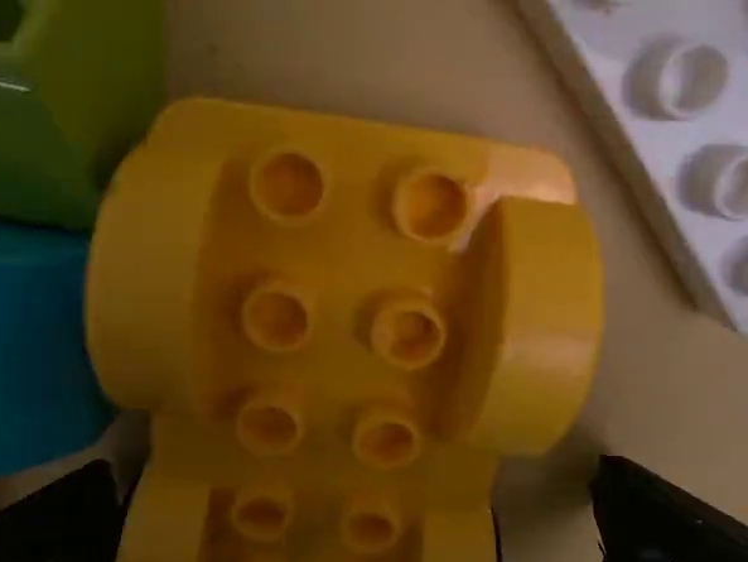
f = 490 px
The location of the blue block near <17, 354>: how do I move the white studded plate near <685, 164> there, using the camera's left/right, up/down and forward/back? -> 8.8 cm left, 2.6 cm down and 0.6 cm back
is the robot hand on the right or left of the green block near <54, 128> in this shot? -> Right
As seen in the frame, should the green block near <54, 128> be carried up or down to reach the blue block near <17, 354>? -> Down
